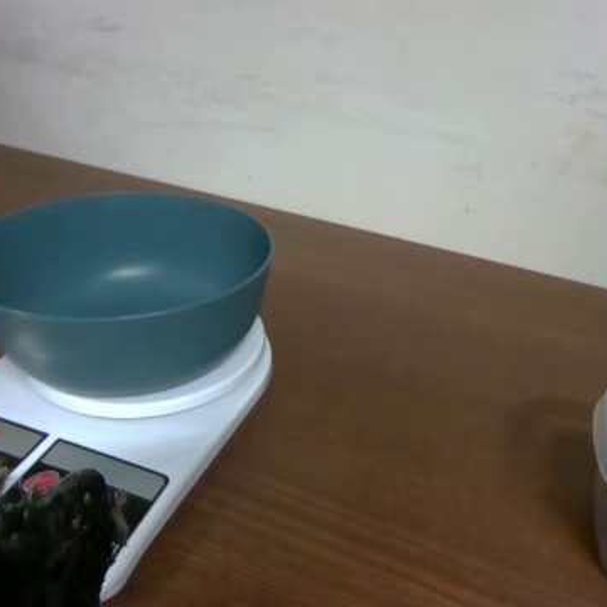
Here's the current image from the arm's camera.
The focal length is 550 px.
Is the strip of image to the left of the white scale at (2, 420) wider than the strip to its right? no
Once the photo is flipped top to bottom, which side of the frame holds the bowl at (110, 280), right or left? left
